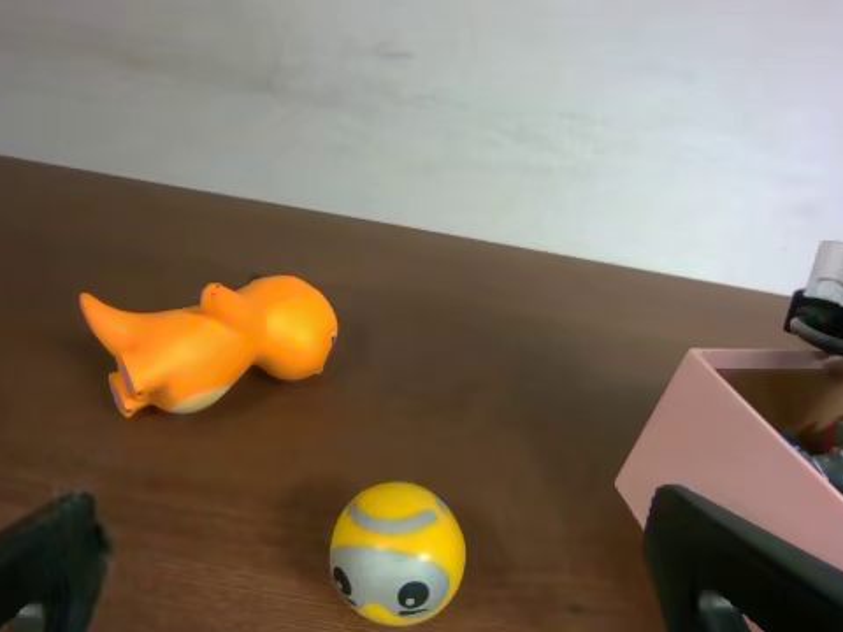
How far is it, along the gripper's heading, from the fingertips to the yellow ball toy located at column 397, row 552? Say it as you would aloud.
ninety-one millimetres

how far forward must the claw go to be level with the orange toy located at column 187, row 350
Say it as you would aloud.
one hundred ninety-six millimetres

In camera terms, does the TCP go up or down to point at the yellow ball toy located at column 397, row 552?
down

